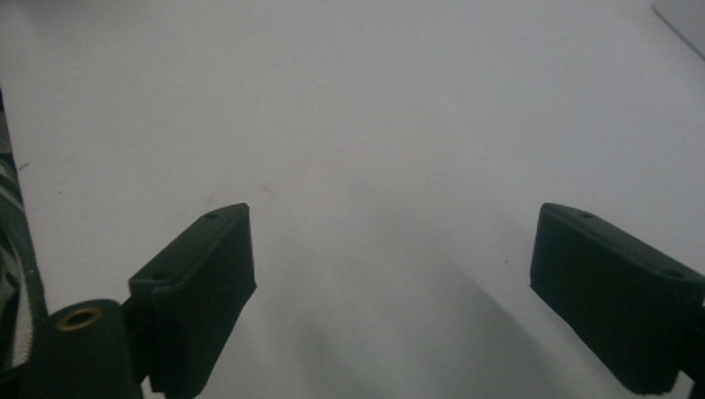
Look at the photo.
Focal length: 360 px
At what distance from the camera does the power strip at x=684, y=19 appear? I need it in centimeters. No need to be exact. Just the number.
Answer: 18
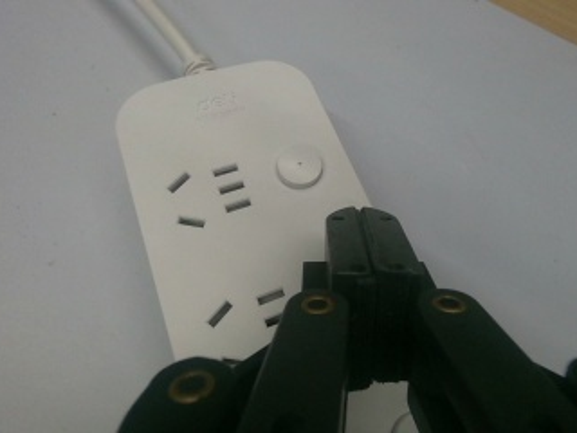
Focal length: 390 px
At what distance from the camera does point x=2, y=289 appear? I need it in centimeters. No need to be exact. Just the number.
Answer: 13
